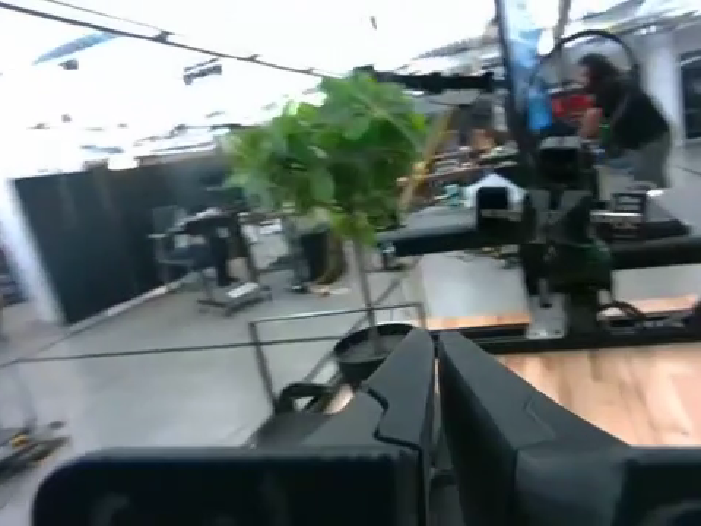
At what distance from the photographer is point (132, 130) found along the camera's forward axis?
4.604m

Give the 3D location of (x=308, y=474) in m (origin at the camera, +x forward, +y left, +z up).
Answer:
(0.036, 0.003, -0.016)

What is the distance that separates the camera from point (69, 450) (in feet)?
8.634

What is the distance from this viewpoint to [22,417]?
9.873 ft

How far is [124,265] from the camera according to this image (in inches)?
192.89

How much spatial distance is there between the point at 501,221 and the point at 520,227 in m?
0.023

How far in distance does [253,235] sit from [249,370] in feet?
5.563

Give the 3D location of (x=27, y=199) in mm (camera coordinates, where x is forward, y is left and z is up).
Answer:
(4521, 2906, 573)

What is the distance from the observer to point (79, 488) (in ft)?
0.124

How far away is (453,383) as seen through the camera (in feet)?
0.276

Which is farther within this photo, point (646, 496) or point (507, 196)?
point (507, 196)

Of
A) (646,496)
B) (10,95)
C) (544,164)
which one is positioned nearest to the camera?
(646,496)

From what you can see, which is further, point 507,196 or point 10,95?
point 10,95

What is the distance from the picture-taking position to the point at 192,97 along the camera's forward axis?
4648 millimetres

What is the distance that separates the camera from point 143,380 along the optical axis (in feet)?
11.036

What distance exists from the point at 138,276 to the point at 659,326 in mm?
5045

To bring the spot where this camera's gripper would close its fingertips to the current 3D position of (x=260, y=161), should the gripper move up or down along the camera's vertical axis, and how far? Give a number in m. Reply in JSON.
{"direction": "up", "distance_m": 0.132}

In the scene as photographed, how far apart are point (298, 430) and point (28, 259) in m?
5.079

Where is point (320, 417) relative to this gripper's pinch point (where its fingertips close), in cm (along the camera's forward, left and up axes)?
(40.1, 5.1, -14.5)

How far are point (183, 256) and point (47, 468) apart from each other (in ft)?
8.084

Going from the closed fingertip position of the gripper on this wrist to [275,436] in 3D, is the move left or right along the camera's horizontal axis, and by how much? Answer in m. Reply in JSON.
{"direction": "left", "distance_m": 0.095}

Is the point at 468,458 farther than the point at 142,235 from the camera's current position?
No

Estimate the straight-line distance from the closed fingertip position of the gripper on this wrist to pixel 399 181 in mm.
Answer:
455

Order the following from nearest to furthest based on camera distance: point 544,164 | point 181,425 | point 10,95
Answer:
1. point 544,164
2. point 181,425
3. point 10,95

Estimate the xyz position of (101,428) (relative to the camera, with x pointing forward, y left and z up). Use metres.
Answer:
(2.815, 1.416, -0.950)

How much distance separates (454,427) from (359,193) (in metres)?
0.461

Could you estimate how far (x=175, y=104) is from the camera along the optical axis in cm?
463.0
